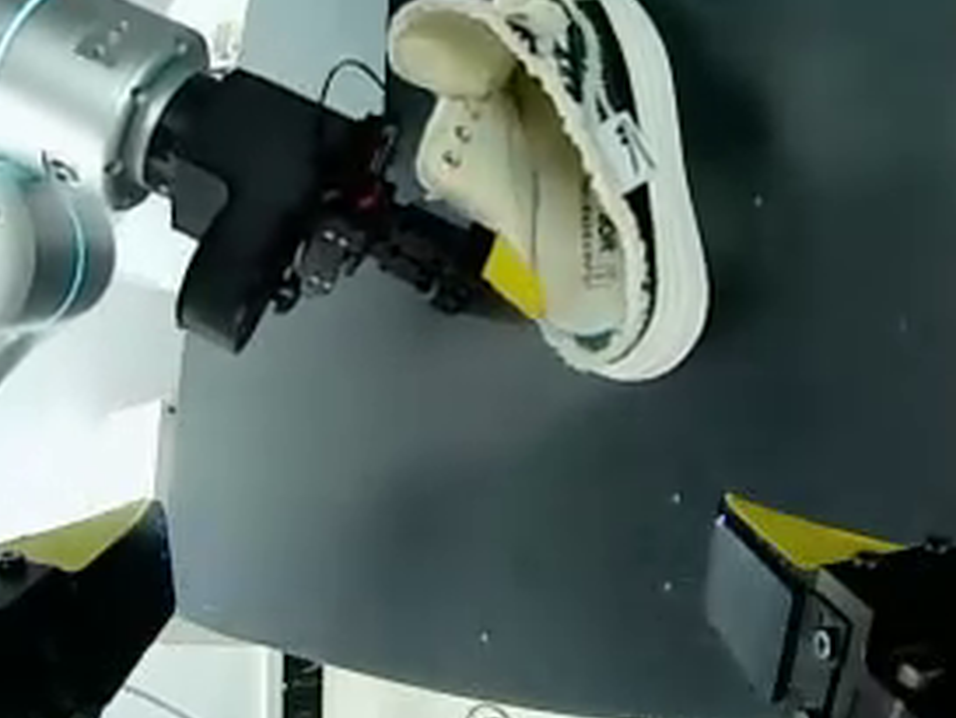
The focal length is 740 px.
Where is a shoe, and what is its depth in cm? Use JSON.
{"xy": [562, 201], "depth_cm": 35.9}
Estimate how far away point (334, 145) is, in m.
0.309
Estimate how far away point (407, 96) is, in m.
0.596
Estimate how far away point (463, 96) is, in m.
0.385
